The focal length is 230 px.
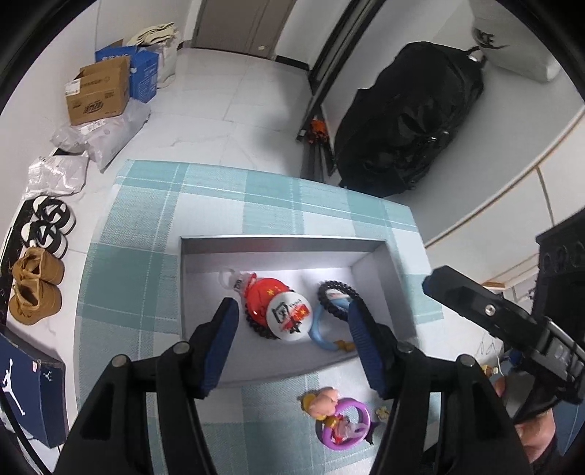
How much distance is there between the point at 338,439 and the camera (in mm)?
146

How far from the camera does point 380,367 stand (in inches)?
2.66

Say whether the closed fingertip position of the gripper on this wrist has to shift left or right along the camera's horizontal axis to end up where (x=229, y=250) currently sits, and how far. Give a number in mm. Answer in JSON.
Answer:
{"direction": "left", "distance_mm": 47}

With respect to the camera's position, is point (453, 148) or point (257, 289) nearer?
point (257, 289)

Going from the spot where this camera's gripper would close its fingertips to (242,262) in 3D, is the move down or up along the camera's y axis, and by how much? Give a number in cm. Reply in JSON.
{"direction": "up", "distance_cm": 2.3}

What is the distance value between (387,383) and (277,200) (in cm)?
22.9

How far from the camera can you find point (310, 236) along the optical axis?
6.76 inches

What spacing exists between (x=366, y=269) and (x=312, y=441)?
18.2cm

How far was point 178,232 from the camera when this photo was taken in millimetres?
197

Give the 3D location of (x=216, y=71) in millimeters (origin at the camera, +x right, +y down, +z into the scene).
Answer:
(-550, -1292, 1188)

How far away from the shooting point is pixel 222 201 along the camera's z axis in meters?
0.232

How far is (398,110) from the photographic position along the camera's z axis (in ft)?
1.131

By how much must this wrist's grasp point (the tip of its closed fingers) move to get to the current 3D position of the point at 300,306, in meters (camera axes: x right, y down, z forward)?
(0.008, 0.015, 0.059)

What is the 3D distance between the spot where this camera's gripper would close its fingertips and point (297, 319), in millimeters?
60

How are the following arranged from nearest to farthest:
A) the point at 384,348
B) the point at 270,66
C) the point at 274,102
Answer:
the point at 384,348 → the point at 274,102 → the point at 270,66

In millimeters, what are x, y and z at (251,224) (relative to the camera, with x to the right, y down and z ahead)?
(-42, -25, 232)

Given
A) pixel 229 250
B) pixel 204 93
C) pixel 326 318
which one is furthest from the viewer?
pixel 204 93

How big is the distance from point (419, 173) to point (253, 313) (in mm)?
455

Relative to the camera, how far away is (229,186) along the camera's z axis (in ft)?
0.800

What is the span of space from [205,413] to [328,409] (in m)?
0.100

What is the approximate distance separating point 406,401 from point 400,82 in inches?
20.66

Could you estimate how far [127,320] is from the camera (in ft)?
0.466

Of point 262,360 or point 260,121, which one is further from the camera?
point 260,121

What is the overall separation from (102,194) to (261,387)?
0.815m

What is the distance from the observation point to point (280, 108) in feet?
3.783

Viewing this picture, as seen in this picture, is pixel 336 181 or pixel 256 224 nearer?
pixel 256 224

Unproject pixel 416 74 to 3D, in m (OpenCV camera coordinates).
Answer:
(0.249, -0.348, 0.294)
